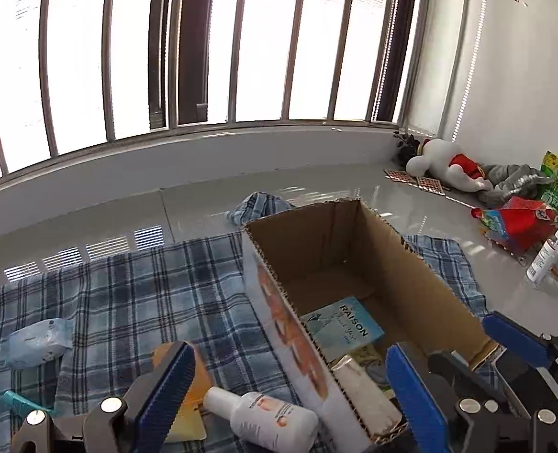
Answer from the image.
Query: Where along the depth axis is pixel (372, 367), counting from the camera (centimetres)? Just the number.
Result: 23.1
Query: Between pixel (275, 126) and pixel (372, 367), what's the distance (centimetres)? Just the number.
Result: 50.3
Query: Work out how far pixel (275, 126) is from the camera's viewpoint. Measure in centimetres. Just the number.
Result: 59.4
